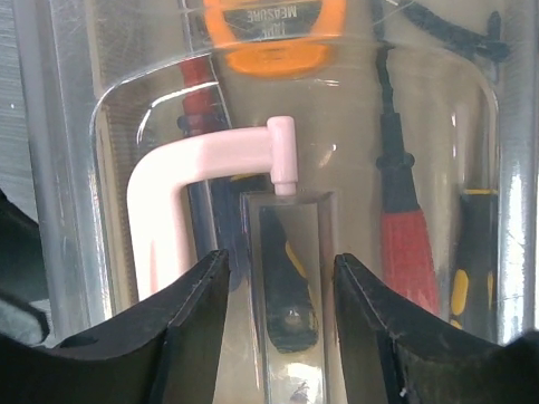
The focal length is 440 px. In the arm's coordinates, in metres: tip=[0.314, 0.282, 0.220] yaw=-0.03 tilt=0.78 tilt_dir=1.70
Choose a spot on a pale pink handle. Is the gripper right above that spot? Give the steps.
Pale pink handle: pixel (246, 151)
Where the gripper would land: (279, 261)
Error right in the image ≈ -0.011 m
Error up in the image ≈ 0.038 m
Image right, in the arm's axes = (cos(yaw), sin(yaw)) = (cos(-0.03), sin(-0.03)) = (1.000, -0.030)
Image up, in the arm's axes = (-sin(yaw), cos(yaw)) = (0.030, 1.000)
Move = error right × image right + error up × image up = -0.011 × (1.000, -0.030) + 0.038 × (0.030, 1.000) = (-0.010, 0.038) m
New position = tip + move = (0.314, 0.282) + (-0.010, 0.038) = (0.304, 0.320) m
Distance to move = √((-0.010)² + 0.038²) = 0.039 m
Lined up (within 0.02 m)? 0.039 ≥ 0.02, so no
